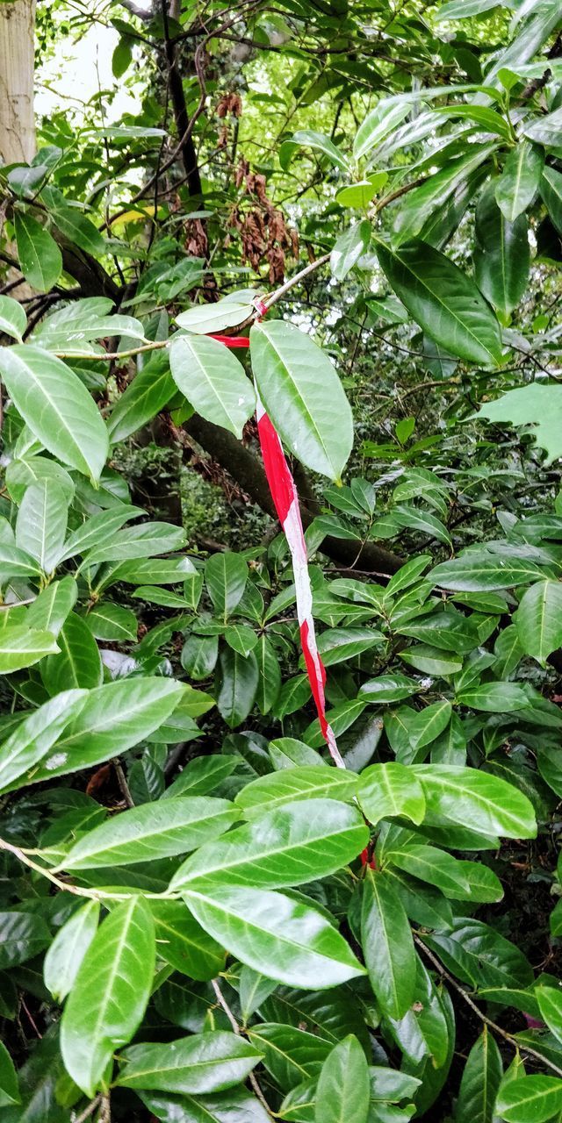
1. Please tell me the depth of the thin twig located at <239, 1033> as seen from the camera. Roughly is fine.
70 cm
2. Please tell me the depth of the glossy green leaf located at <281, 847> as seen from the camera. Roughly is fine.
55 cm
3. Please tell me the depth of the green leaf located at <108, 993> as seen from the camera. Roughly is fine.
48 cm
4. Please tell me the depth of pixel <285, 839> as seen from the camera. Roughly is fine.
56 cm
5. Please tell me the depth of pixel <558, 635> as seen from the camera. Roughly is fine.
93 cm
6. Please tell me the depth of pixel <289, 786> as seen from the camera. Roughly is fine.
65 cm
